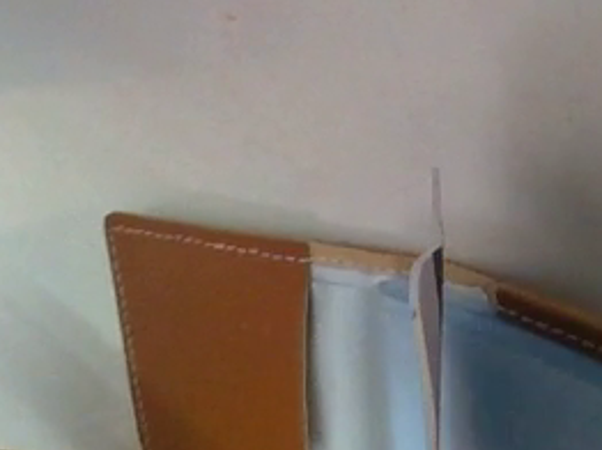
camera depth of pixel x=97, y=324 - 22.3 centimetres
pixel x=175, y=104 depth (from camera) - 18.1 centimetres
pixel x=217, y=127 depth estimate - 17.4 centimetres
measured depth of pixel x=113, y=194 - 20.4 centimetres
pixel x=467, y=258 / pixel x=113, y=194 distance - 9.5 centimetres
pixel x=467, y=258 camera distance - 13.7 centimetres
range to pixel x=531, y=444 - 12.6 centimetres
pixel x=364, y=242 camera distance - 15.2 centimetres
